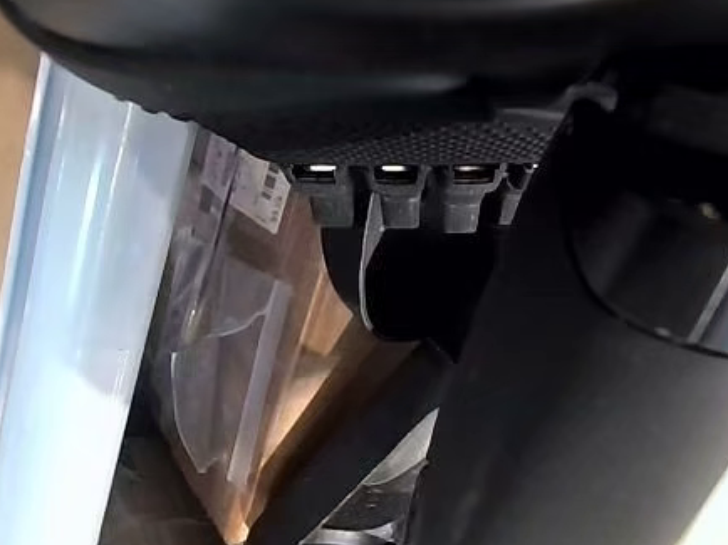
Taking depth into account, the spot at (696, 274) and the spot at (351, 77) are 0.04 meters apart.
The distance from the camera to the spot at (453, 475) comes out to 0.08 meters.
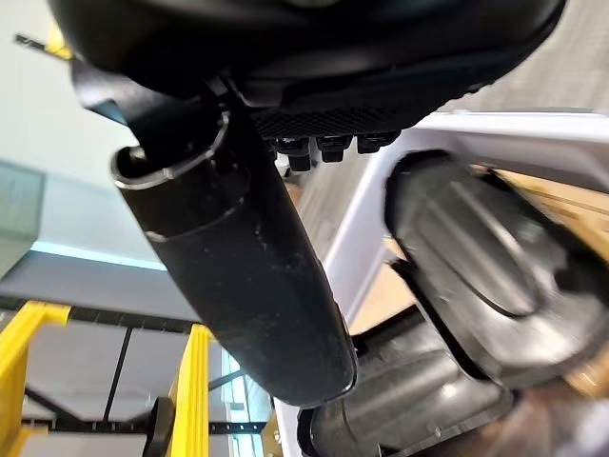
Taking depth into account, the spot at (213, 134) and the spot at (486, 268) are 0.28 meters apart.
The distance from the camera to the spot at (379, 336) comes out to 0.38 meters.
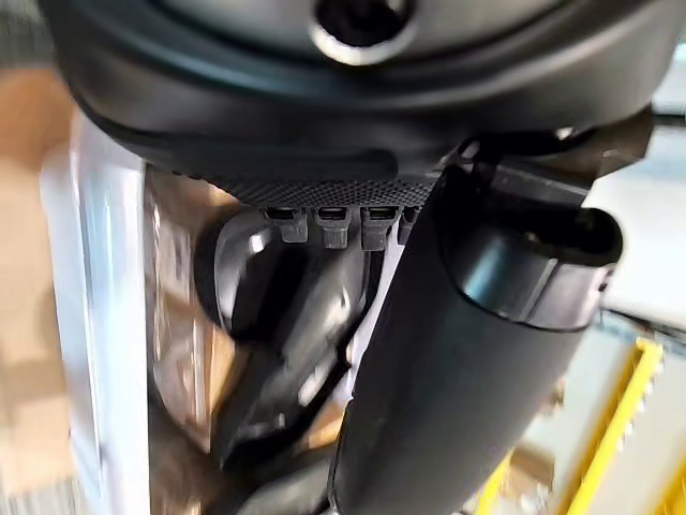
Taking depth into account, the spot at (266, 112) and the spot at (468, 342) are 0.05 meters apart.
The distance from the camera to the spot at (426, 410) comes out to 0.07 meters.
